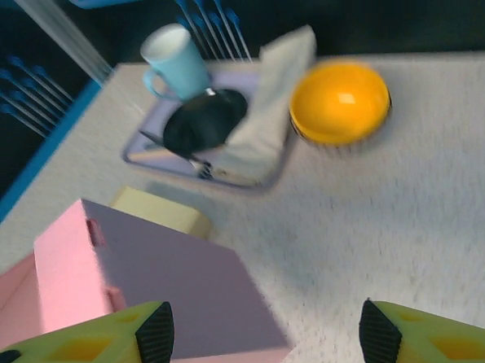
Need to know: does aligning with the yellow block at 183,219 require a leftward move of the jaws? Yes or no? Yes
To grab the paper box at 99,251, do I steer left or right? Left
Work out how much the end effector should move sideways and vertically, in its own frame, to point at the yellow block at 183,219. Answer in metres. 0.102 metres left and 0.130 metres down
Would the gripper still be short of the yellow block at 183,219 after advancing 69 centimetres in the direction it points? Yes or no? No
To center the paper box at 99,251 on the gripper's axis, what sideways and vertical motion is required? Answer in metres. 0.083 metres left and 0.022 metres down
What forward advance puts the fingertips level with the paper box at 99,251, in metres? Roughly 0.062 metres
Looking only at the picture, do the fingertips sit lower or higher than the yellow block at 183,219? Lower
